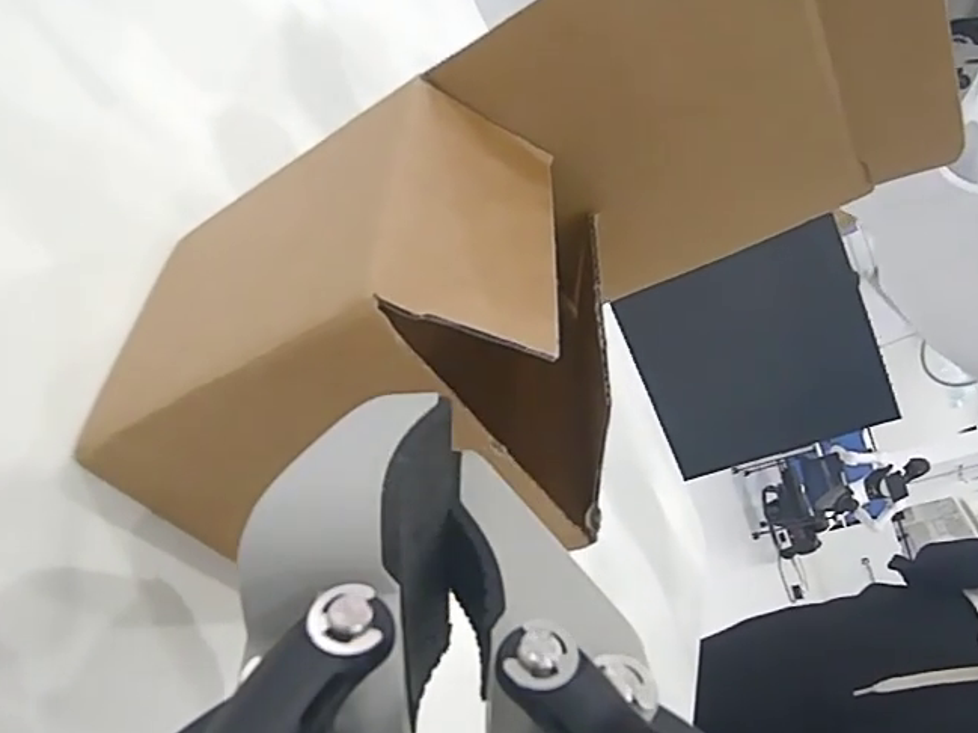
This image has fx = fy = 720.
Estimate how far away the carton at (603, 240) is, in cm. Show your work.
Real span: about 19.7 cm
Opposite edges: (177, 525), (945, 13)
Apparent span = sqrt((945 - 177)^2 + (525 - 13)^2) = 923 px
Distance from the camera = focal length * real span / apparent span = 720 * 19.7 / 923 = 15.4 cm
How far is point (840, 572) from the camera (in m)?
6.127
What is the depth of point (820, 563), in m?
6.135
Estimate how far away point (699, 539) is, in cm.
61.8
